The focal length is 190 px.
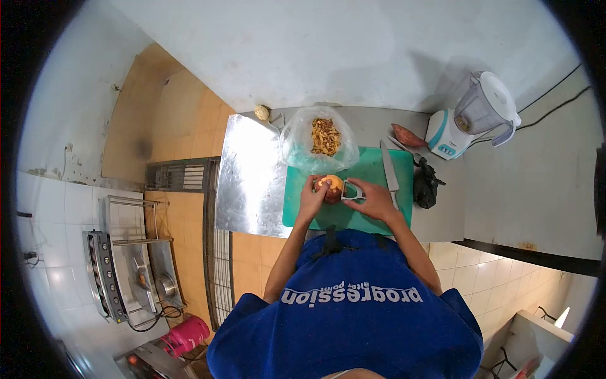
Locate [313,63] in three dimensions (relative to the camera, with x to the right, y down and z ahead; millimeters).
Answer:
(1, -357, 453)

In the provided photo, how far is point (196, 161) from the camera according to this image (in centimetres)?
179.5

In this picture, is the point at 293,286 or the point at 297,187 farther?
the point at 297,187

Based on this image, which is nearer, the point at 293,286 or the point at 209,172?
the point at 293,286

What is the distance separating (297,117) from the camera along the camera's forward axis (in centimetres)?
59.1

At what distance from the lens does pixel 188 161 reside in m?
1.823

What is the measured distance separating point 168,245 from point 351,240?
6.561 feet

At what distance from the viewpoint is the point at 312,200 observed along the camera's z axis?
0.540 metres

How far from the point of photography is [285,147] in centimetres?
59.3

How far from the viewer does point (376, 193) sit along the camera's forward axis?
52.4 centimetres

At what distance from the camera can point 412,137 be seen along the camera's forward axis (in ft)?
2.007

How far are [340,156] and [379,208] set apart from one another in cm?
23.9

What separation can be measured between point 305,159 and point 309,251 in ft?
0.914

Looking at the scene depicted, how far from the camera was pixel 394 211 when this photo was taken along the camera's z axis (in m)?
0.498

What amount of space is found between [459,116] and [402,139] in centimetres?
28.2

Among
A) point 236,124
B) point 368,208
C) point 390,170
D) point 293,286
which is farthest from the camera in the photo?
point 236,124

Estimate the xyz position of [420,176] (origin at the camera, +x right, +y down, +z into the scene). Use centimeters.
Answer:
(36.6, -5.1, 59.0)

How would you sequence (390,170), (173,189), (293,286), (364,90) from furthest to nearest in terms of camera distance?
1. (173,189)
2. (390,170)
3. (364,90)
4. (293,286)

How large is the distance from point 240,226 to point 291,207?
0.225 metres

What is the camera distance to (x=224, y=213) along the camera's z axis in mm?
721

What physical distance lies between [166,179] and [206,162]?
0.780 meters

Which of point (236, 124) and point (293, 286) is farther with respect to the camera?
point (236, 124)

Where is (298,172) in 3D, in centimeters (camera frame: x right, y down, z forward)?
(-5.4, -7.0, 68.8)
